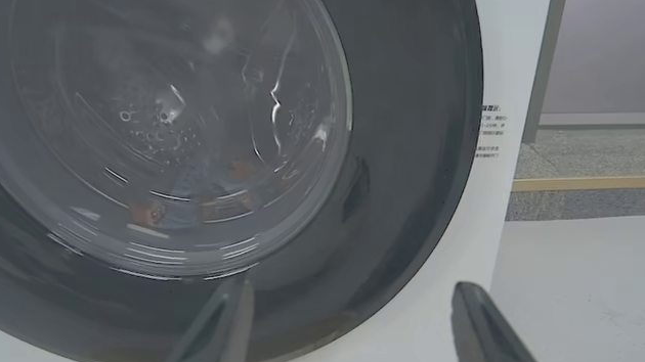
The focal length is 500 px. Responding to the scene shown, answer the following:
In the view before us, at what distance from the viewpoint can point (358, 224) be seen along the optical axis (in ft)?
1.42

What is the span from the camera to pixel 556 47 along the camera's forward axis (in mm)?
1347

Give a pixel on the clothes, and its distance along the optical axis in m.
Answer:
(151, 211), 0.480 m

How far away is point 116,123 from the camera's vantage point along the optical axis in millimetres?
445

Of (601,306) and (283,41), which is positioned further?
(601,306)

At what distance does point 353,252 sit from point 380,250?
2.4 centimetres

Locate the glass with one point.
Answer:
[145,79]

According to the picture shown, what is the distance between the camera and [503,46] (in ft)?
1.30

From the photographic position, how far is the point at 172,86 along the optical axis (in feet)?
1.41

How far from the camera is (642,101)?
1489mm

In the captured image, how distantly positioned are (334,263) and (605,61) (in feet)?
4.39

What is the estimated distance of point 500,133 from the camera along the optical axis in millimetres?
429

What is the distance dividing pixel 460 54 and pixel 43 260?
1.260 ft

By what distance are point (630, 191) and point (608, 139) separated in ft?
0.86

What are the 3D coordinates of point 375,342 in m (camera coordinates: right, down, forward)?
(0.056, 0.174, 0.522)

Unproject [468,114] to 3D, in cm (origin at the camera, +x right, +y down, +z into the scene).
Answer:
(11.2, -5.1, 38.3)

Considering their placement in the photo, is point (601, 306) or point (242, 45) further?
point (601, 306)

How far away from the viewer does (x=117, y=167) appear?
0.46 meters

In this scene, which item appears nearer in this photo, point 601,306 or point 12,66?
point 12,66
